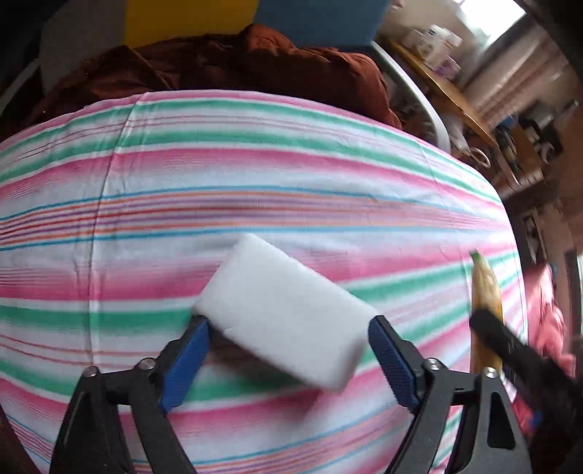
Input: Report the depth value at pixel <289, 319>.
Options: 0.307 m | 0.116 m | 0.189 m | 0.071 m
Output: 0.116 m
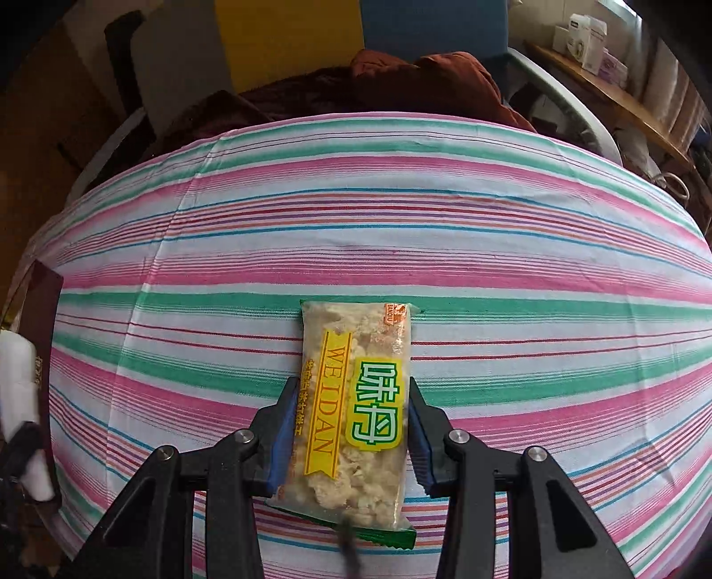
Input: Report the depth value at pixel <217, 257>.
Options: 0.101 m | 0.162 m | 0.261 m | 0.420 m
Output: 0.162 m
